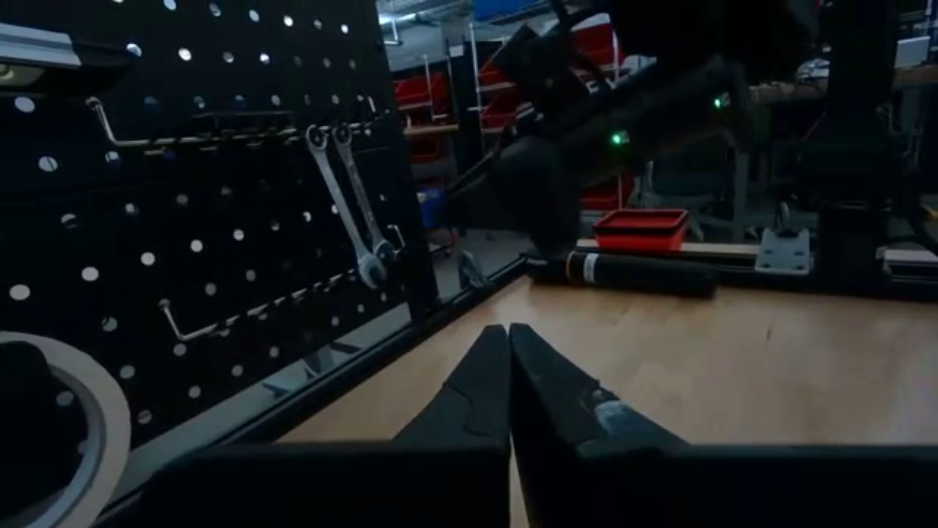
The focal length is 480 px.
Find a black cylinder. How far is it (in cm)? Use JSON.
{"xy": [630, 272], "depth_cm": 56.1}
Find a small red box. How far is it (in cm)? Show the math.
Location: (632, 229)
Opposite edges: (594, 231), (685, 231)
Span in the image = 685 - 594 = 91 px
Physical span ~ 12.3 cm
Distance = focal length * physical span / span in the image = 480 * 12.3 / 91 = 64.9 cm
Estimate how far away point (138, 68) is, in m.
0.300
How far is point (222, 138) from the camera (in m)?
0.341
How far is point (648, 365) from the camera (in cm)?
40.0
